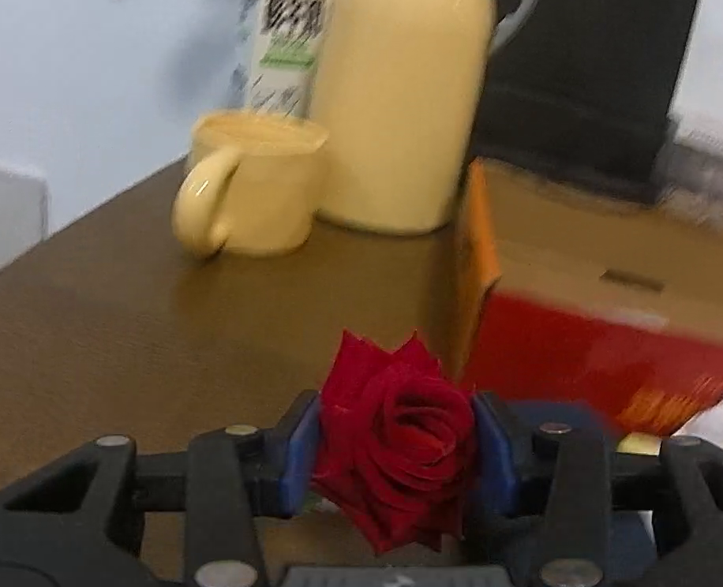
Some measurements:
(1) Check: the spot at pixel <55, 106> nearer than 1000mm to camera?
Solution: yes
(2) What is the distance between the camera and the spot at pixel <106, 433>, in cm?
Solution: Estimated at 23.1cm.
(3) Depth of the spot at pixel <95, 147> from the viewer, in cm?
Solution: Depth: 78.7cm.
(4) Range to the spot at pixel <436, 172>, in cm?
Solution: Roughly 46.0cm from the viewpoint.
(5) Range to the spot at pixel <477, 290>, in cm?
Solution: Maybe 27.1cm.
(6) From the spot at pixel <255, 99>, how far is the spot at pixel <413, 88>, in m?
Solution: 0.180m
